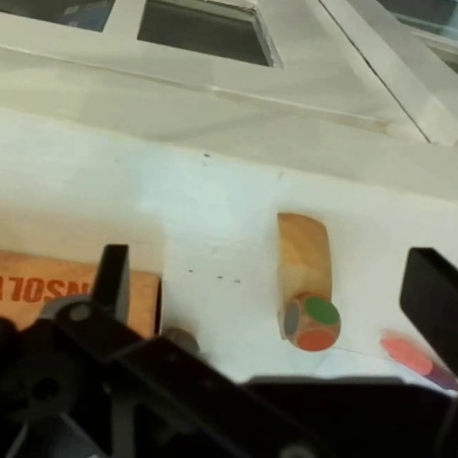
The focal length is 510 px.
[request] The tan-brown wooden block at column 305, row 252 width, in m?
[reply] approximately 0.024 m
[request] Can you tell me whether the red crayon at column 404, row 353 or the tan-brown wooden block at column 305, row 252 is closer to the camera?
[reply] the tan-brown wooden block
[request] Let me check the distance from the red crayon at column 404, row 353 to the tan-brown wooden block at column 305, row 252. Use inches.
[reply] approximately 4.4 in
